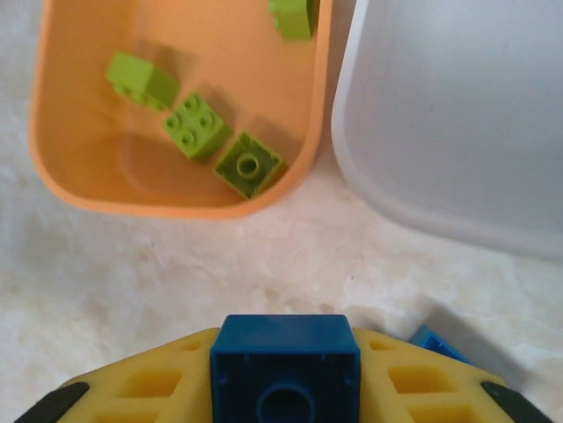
Need depth of the spot at (432, 77) from the camera. Give it in metres. Leave out the unit.
Answer: 0.21
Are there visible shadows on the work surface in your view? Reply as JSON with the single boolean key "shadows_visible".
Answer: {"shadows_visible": true}
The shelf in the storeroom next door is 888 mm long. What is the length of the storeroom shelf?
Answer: 888 mm
How far do you reckon the spot at (432, 77) is from the blue brick at (285, 357)? Give it in metres. Leave out the unit.
Answer: 0.20
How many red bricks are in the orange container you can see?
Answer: None; those bricks are lime green.
How far from the spot at (310, 134) is the spot at (524, 229)? Give it in metres. Leave out the unit.
Answer: 0.13
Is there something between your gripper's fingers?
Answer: Yes, your fingers are holding a blue brick.
